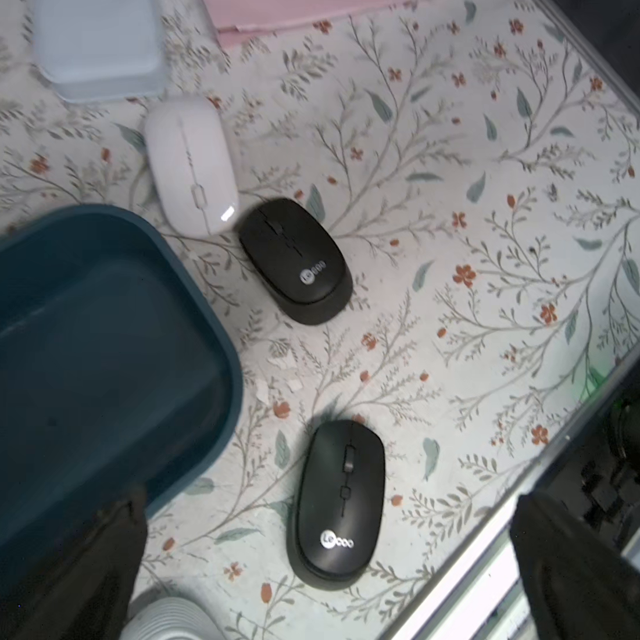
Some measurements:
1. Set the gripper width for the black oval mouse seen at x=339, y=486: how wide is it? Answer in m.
0.056
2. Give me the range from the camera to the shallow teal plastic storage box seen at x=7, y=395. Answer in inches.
10.1
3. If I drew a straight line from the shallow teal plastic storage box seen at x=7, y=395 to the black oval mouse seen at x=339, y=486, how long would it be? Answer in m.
0.223
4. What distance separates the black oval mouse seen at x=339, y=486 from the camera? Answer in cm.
25.0
